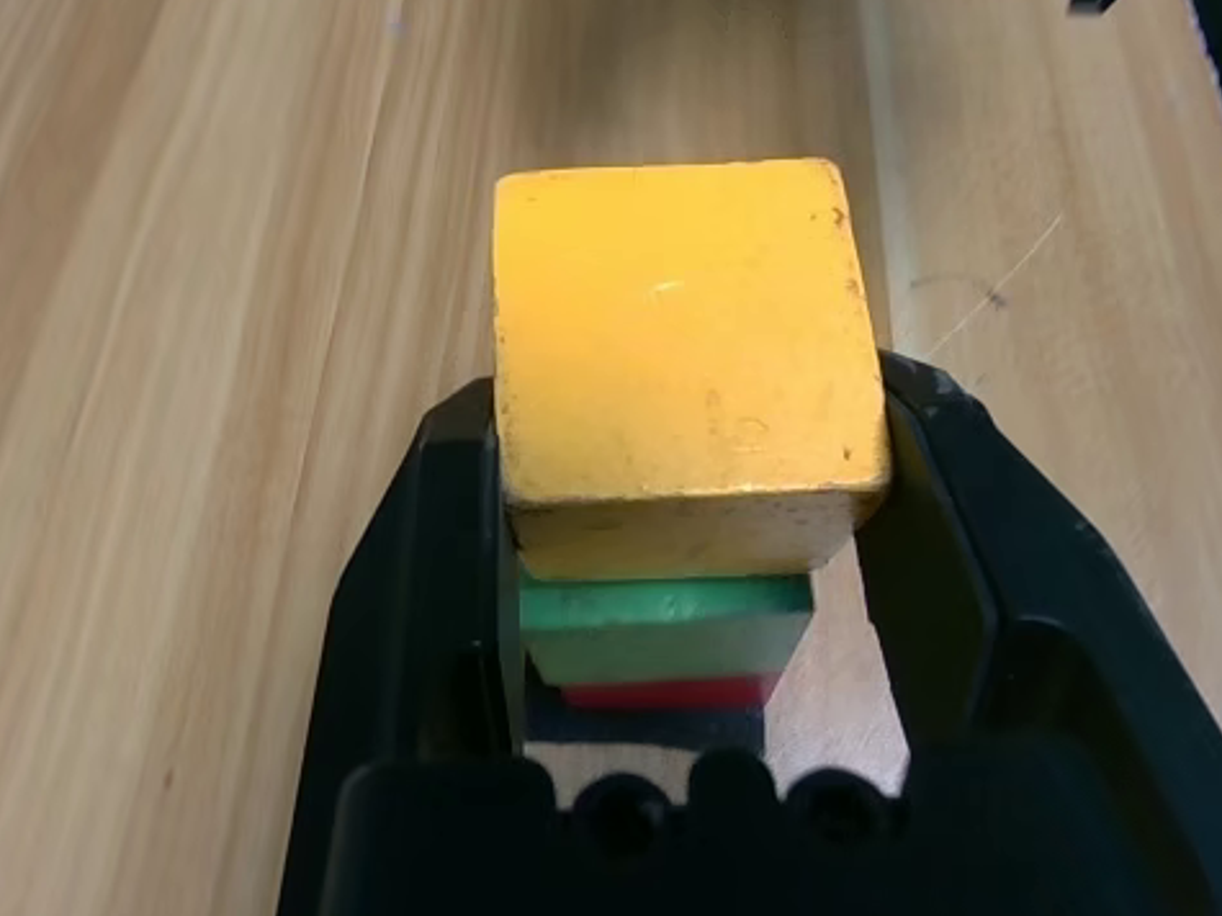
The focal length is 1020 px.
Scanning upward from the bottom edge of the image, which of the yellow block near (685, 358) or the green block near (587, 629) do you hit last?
the yellow block
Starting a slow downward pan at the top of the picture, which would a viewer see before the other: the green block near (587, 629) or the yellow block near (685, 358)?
the yellow block
